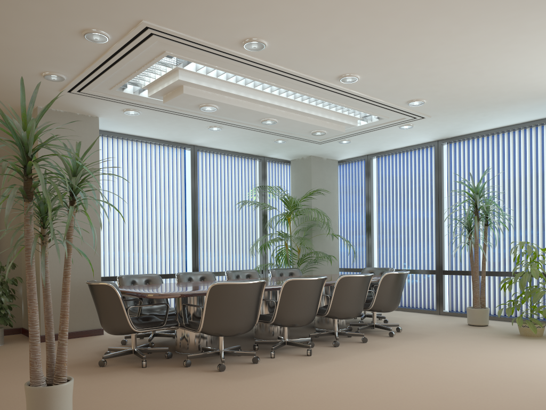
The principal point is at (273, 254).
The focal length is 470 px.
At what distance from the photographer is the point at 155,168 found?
313 inches

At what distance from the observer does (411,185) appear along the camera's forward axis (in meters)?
8.77

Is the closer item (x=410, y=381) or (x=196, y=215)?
(x=410, y=381)

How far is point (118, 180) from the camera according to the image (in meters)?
7.58

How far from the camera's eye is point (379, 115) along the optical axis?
21.8 feet

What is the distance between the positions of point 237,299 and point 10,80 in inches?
138

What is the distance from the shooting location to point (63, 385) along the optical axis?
261 cm

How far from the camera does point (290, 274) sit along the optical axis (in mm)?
7937

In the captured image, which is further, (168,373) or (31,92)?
(31,92)

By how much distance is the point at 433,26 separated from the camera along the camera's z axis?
159 inches

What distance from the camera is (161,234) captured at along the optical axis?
315 inches

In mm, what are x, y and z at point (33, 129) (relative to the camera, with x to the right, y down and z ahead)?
(-1249, -654, 2451)

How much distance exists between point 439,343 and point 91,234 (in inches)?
189

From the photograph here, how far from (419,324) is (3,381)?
5.53m

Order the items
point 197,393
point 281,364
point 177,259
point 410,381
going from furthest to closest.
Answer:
point 177,259 > point 281,364 > point 410,381 > point 197,393

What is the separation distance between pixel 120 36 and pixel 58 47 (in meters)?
0.68

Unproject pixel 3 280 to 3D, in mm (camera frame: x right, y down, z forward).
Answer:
(-3788, 358, 6622)

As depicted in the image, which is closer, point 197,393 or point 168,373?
point 197,393

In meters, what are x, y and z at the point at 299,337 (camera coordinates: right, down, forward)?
(0.35, 1.08, 6.22)

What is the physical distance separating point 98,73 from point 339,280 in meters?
3.44

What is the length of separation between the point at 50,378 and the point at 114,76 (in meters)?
3.57

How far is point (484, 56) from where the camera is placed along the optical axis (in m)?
4.68

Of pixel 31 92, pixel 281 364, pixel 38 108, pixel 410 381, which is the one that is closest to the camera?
pixel 410 381
